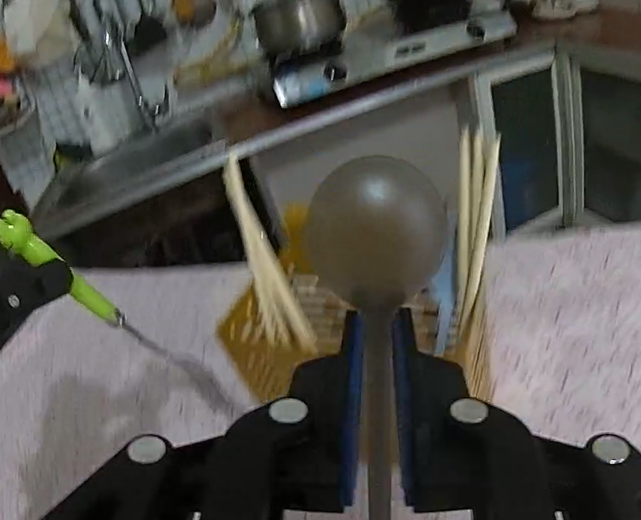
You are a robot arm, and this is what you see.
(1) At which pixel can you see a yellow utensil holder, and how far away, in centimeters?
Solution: <254, 347>, 26.4 cm
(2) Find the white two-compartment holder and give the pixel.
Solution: Not in view.
